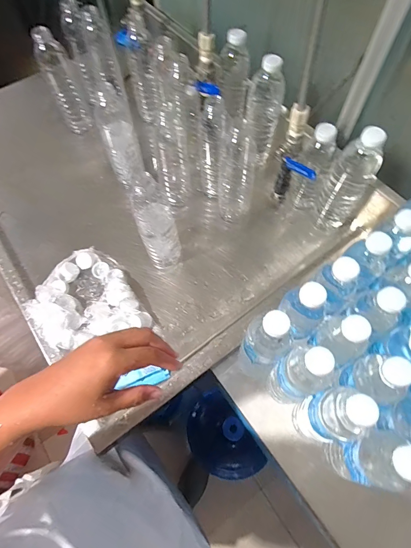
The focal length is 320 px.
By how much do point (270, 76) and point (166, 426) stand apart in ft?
3.52

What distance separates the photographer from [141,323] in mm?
546

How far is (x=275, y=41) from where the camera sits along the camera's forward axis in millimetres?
681

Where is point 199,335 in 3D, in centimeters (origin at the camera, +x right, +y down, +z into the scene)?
(-0.9, 10.5, 54.9)

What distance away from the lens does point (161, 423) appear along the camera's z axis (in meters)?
1.12

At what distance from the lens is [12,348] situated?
1.03m

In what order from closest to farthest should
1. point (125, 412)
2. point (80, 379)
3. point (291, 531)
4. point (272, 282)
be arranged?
point (80, 379), point (125, 412), point (272, 282), point (291, 531)

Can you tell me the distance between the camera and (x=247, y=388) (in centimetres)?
54.6

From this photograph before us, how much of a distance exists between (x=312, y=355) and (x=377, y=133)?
33.3 cm

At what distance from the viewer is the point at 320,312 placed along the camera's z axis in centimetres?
43.4

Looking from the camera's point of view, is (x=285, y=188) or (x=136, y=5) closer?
(x=285, y=188)

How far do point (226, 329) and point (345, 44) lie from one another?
569 millimetres

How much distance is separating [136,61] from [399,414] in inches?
29.94

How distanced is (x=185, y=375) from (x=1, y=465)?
0.26 m

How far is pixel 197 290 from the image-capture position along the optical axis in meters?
0.58

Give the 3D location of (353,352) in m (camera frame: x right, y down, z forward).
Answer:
(0.193, 0.103, 0.426)

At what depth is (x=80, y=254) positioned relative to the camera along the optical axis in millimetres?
601

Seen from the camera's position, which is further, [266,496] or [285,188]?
[266,496]

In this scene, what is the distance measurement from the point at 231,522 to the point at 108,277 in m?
1.06

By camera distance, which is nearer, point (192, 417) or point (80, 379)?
point (80, 379)

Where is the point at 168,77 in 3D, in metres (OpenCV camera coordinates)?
(-0.069, -0.368, 0.610)

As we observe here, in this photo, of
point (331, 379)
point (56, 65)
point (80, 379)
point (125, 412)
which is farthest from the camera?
point (56, 65)

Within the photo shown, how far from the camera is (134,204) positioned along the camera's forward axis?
0.46 m
